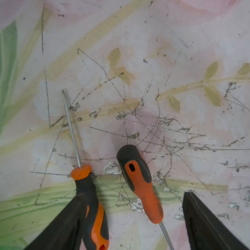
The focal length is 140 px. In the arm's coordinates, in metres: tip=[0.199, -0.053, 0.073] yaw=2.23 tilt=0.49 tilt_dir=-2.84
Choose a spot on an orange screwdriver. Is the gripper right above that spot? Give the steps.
Orange screwdriver: pixel (140, 183)
Going straight down, the gripper lands at: (127, 179)
Gap right in the image ≈ 0.011 m
Gap up in the image ≈ -0.005 m
Image right, in the arm's axes = (cos(yaw), sin(yaw)) = (cos(2.23), sin(2.23)) = (-0.612, 0.790)
Image up, in the arm's axes = (-sin(yaw), cos(yaw)) = (-0.790, -0.612)
Move = gap right × image right + gap up × image up = 0.011 × (-0.612, 0.790) + (-0.005) × (-0.790, -0.612) = (-0.003, 0.012) m
New position = tip + move = (0.199, -0.053) + (-0.003, 0.012) = (0.196, -0.041) m
Length of the move = √((-0.003)² + 0.012²) = 0.012 m
Lined up (within 0.02 m)? 0.012 < 0.02, so yes
